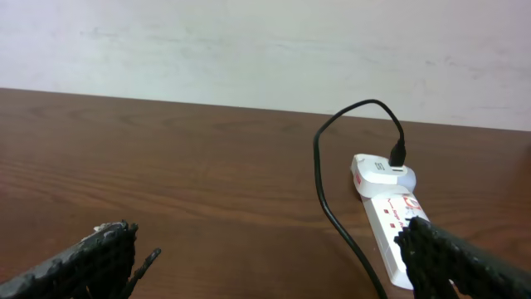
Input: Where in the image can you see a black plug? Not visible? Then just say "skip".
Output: (398, 158)
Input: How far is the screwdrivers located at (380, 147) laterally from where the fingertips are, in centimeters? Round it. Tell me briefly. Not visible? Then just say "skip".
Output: skip
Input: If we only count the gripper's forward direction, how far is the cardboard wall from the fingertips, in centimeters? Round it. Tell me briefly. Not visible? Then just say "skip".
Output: skip
